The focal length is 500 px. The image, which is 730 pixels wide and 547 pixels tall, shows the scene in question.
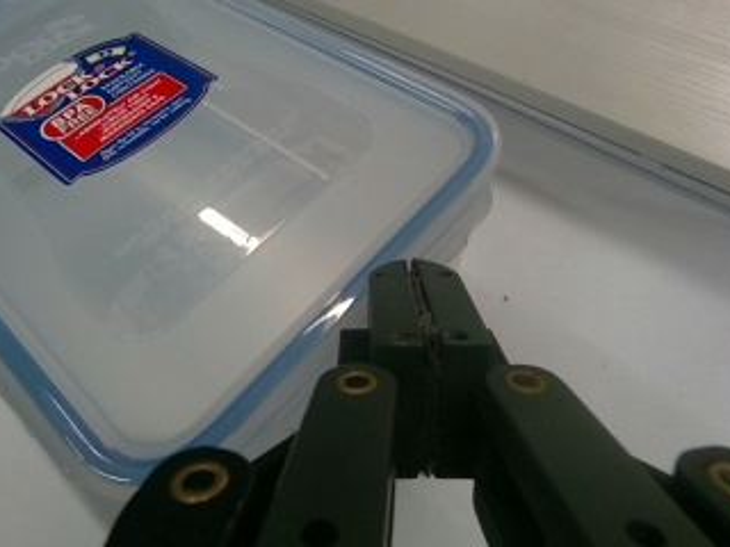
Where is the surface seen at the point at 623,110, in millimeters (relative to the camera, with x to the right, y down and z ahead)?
(104, -66, 198)

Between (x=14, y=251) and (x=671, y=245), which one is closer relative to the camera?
(x=14, y=251)

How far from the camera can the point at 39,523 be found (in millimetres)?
149

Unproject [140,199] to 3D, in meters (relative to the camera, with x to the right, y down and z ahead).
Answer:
(-0.060, -0.020, 0.132)

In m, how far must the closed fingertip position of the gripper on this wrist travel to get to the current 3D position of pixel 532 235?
0.10

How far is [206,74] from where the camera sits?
15.1cm

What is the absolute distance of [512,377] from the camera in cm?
7.3

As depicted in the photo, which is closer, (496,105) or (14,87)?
(14,87)

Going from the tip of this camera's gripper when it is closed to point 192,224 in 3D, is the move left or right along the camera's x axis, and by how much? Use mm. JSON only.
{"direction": "left", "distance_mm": 54}

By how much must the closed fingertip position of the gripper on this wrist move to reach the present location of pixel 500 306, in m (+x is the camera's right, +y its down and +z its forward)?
(0.038, 0.003, 0.061)

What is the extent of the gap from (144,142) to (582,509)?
0.448 feet

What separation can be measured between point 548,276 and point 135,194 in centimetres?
13.7

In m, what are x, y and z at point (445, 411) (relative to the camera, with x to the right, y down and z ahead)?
(0.013, 0.022, 0.079)

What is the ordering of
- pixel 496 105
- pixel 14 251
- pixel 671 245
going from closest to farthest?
1. pixel 14 251
2. pixel 671 245
3. pixel 496 105

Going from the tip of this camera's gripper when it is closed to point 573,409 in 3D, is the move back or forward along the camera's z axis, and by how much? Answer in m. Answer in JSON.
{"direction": "back", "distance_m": 0.046}

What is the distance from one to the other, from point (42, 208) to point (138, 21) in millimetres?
75

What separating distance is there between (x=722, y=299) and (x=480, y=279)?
0.08m

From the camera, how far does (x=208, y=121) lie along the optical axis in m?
0.14

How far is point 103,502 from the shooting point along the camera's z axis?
151 mm

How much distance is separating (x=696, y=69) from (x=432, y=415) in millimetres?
213

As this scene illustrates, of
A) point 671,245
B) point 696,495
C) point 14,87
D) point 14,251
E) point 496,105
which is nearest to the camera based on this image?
point 696,495

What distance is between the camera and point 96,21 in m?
0.16

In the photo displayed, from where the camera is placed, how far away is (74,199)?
0.13 m

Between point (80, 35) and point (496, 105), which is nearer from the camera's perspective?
point (80, 35)

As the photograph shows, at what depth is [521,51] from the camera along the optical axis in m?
0.22

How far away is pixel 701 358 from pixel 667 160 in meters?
0.08

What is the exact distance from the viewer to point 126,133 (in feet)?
0.46
